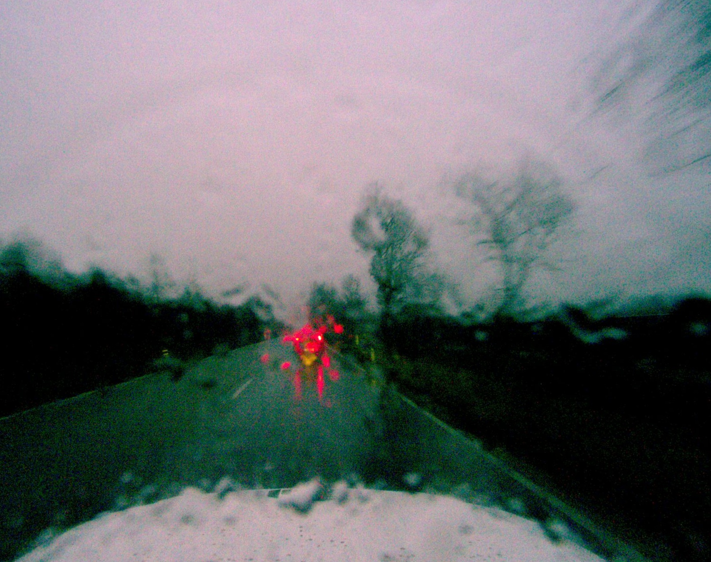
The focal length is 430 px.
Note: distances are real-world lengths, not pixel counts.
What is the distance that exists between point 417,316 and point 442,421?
2090 centimetres

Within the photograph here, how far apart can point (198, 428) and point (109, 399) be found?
4.19 m

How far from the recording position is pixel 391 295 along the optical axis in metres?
28.0

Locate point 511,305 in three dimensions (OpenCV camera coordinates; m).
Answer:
(5.52, 0.92, 16.21)

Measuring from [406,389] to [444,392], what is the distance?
1195 mm

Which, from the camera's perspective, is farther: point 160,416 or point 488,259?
point 488,259

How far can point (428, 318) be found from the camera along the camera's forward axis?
24275 mm

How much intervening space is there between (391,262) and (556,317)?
16651 millimetres

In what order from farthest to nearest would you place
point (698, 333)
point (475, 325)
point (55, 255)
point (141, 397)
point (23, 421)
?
point (55, 255), point (475, 325), point (141, 397), point (698, 333), point (23, 421)

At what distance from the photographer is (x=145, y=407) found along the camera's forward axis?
8.00 metres

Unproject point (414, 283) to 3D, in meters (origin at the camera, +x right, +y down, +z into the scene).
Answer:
(3.73, 0.27, 28.75)

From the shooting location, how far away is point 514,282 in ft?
52.9

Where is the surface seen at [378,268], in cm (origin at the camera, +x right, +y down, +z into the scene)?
(145, -76, 2890)

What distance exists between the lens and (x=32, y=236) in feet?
62.0

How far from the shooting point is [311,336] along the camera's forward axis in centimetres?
2108

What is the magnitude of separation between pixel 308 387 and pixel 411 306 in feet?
34.4

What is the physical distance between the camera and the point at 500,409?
753cm

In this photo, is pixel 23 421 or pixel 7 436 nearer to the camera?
pixel 7 436

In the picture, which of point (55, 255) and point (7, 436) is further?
point (55, 255)

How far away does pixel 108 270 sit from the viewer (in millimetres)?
21829

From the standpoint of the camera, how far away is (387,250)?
1087 inches

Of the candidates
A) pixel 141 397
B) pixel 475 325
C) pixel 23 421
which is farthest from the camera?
pixel 475 325

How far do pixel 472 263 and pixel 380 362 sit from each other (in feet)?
18.7
